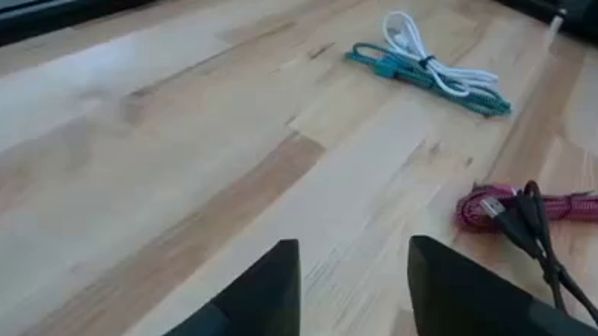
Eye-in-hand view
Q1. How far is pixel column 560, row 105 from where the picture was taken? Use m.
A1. Approximately 0.473m.

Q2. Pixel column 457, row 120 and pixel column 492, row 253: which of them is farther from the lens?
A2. It would be pixel column 457, row 120.

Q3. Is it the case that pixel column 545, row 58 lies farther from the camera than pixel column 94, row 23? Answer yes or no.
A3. Yes

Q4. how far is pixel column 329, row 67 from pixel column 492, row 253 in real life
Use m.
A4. Around 0.213m, point to point.

